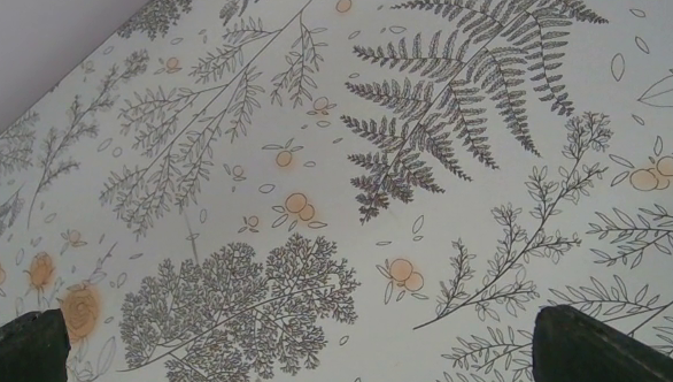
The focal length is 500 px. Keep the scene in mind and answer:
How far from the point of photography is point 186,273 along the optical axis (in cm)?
25.7

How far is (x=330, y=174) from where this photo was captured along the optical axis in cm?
24.7

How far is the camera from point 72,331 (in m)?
0.268

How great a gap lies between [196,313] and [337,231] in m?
0.084

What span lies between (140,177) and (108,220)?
1.22 inches

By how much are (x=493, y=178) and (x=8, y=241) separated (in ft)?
0.927

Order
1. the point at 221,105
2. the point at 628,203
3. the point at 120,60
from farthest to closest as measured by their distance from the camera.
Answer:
the point at 120,60, the point at 221,105, the point at 628,203

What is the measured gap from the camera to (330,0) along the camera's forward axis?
0.867 ft

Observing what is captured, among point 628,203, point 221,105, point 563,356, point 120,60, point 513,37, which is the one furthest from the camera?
point 120,60

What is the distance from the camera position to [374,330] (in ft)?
0.748

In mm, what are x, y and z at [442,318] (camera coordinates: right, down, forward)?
(45, 54, 222)

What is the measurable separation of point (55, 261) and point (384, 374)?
0.197m

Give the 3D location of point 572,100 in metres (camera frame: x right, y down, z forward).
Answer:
(0.102, -0.040, 0.224)

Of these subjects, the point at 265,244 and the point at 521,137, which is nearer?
the point at 521,137

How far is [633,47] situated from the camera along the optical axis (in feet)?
0.727

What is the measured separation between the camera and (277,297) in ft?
0.795

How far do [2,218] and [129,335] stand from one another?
123 millimetres

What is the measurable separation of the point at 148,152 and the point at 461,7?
185 mm

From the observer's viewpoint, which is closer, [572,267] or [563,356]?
[563,356]

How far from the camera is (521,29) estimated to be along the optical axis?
0.235m

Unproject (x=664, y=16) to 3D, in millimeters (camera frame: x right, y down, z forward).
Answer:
(139, -75, 220)

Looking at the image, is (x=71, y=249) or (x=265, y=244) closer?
(x=265, y=244)

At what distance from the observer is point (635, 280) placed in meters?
0.207
